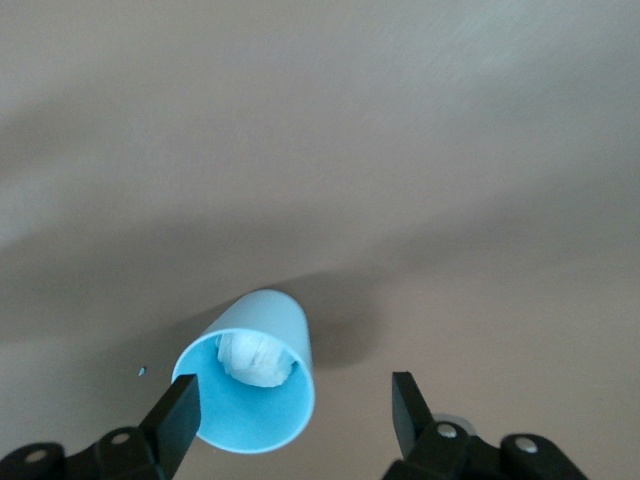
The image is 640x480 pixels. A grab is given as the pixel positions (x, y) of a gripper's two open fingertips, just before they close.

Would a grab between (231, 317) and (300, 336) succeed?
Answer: No

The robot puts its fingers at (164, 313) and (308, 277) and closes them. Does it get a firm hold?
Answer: No

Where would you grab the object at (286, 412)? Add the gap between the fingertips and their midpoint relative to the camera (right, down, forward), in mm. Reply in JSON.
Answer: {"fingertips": [[203, 305], [328, 348]], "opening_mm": 90, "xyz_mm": [-38, 59, 265]}

